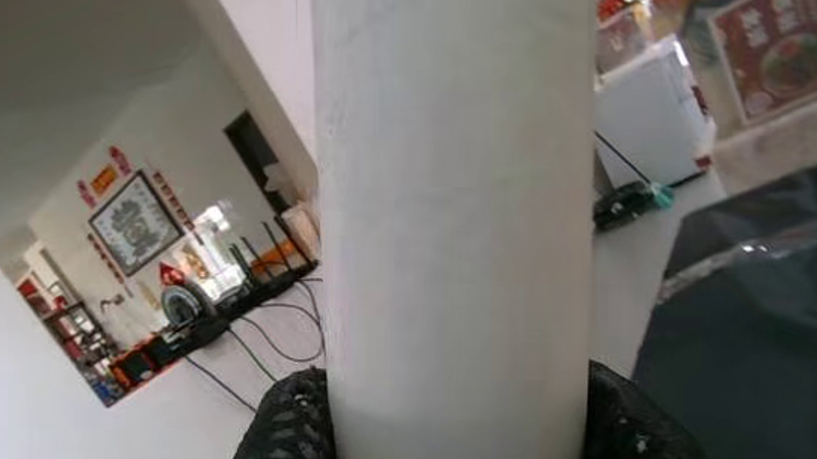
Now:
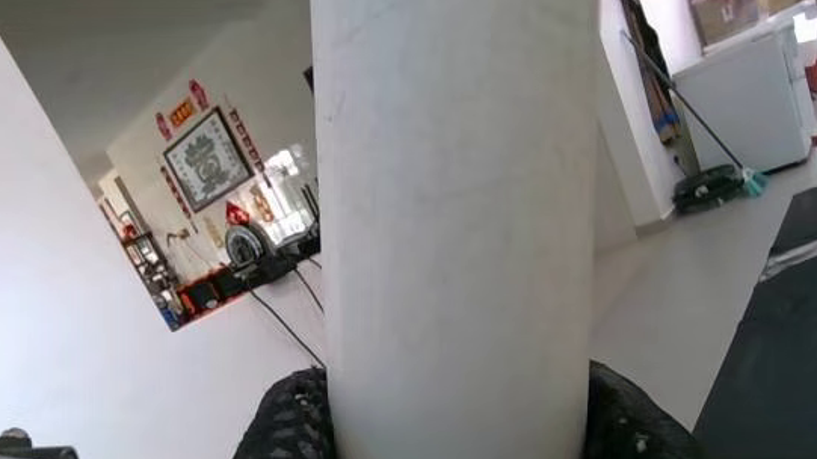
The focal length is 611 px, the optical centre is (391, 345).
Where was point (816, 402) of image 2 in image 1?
[705, 422]
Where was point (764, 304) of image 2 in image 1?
[661, 327]
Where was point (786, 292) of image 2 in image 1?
[677, 314]
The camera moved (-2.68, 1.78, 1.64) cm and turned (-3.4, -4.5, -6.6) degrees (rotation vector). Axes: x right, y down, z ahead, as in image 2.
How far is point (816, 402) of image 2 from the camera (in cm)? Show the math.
Same point in image 1: (705, 422)
Lens distortion: small
With the camera's turn undone = (705, 422) rotated by (3.4, 4.5, 6.6) degrees = (756, 428)
Shift in x = 756 - 816 = -60 px
Pixels from centre = 756 - 391 = 365 px
Depth = (focal length · move right - pixels from centre · move ahead) / shift = (611 · (-2.68) - 365 · 1.64) / (-60) = (-1637.48 - 598.6) / (-60) = -2236.08 / (-60) = 37.3 cm
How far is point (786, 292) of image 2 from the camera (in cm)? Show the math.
Same point in image 1: (677, 314)
Lens distortion: small
With the camera's turn undone = (677, 314) rotated by (3.4, 4.5, 6.6) degrees = (743, 313)
Shift in x = 743 - 786 = -43 px
Pixels from centre = 743 - 391 = 352 px
Depth = (focal length · move right - pixels from centre · move ahead) / shift = (611 · (-2.68) - 352 · 1.64) / (-43) = (-1637.48 - 577.28) / (-43) = -2214.76 / (-43) = 51.5 cm
